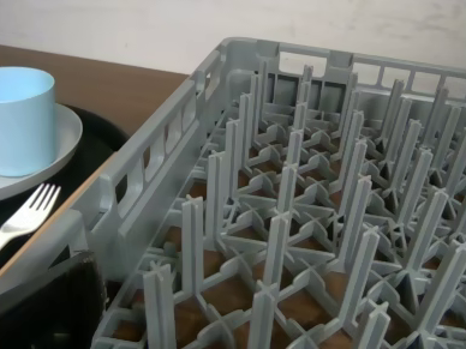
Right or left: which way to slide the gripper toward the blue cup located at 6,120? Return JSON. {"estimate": "left"}
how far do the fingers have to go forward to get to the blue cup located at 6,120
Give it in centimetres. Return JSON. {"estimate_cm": 22.3}
